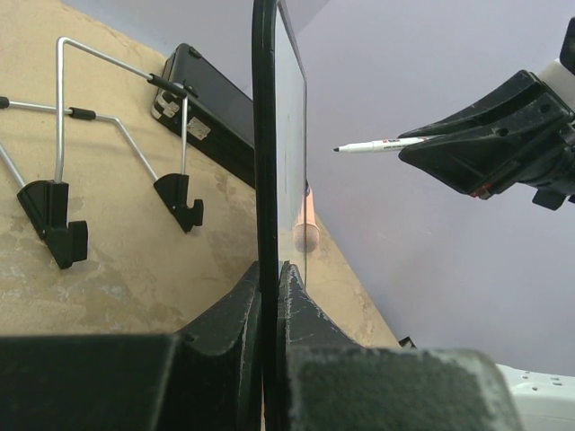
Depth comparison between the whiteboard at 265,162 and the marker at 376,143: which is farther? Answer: the marker
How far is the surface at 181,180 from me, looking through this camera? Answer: 400mm
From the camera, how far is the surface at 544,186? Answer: 342mm
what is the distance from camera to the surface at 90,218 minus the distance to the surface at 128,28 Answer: -291mm
